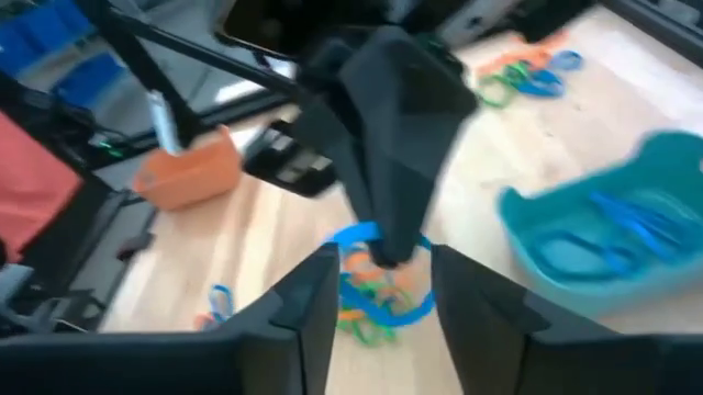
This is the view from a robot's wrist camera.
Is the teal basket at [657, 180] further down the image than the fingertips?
no
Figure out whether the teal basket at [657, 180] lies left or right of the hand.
right
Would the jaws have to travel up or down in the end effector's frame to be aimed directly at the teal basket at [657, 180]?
down
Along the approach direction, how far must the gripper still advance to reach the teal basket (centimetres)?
18cm
